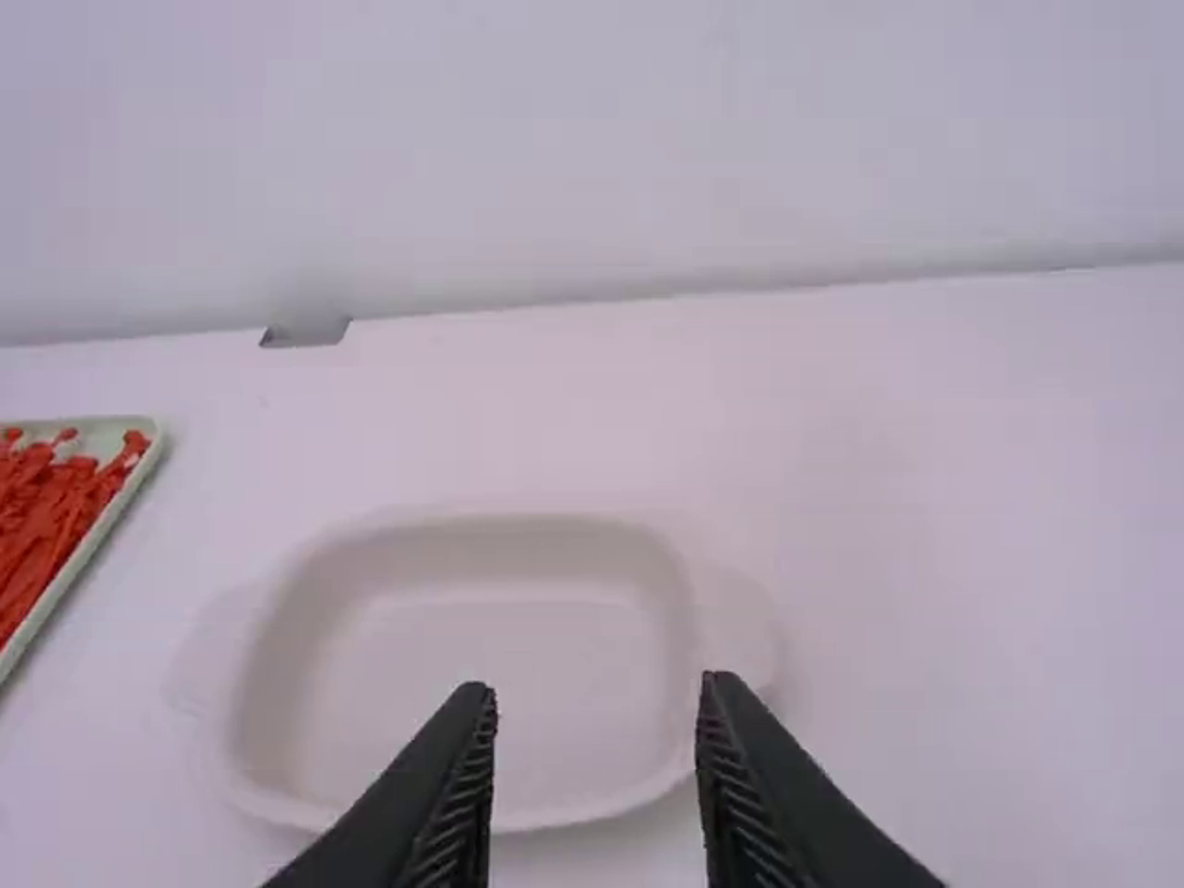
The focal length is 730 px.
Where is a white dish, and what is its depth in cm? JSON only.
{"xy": [581, 615], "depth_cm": 33.3}
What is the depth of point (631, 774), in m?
0.28
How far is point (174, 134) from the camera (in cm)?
49.1
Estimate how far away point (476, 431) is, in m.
0.45
